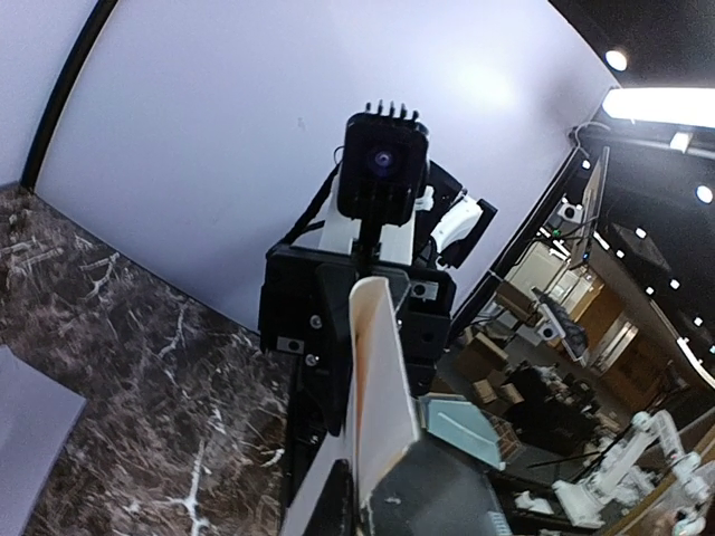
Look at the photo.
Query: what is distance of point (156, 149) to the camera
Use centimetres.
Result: 67.3 cm.
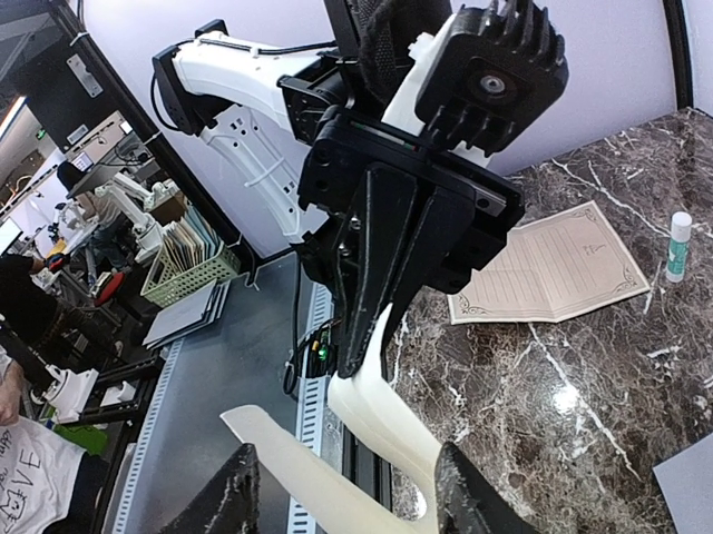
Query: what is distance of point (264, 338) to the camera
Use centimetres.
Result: 63.8 cm.
